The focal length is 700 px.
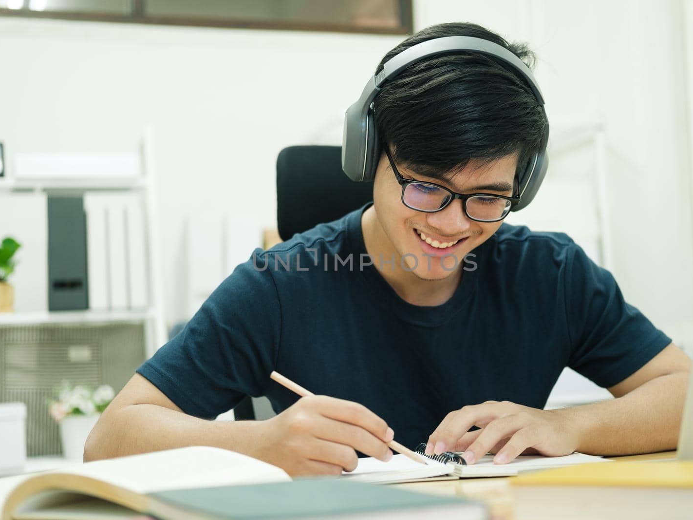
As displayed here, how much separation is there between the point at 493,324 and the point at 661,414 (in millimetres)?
280

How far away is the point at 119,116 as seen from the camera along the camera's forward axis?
2.58 m

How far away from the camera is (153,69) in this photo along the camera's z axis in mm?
2619

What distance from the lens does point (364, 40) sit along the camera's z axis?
2839 mm

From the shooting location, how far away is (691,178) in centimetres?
240

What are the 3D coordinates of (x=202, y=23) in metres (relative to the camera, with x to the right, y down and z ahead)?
(-0.55, -0.90, 2.69)

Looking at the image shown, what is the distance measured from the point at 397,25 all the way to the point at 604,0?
2.68 ft

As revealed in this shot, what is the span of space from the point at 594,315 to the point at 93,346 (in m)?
1.67

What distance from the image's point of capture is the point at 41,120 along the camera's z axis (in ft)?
8.24

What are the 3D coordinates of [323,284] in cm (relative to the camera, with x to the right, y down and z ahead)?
(-4, 4, 110)

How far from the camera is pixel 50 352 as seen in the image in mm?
2234

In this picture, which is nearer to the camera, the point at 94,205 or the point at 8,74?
the point at 94,205

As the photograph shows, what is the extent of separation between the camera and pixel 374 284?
43.5 inches

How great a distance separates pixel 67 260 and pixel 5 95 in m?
0.84

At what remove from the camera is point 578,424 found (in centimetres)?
88

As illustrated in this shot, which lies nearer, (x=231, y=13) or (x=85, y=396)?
(x=85, y=396)

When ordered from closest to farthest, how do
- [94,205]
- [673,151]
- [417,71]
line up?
[417,71] → [94,205] → [673,151]

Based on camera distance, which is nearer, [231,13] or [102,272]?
[102,272]

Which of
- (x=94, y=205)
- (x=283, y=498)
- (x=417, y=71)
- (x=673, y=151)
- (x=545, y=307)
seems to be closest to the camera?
(x=283, y=498)

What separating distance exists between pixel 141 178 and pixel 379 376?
4.53 feet

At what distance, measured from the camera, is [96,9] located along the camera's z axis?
8.64 feet

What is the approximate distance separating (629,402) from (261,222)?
1.80 metres

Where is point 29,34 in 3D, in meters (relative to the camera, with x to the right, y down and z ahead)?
(-1.12, -0.80, 2.52)
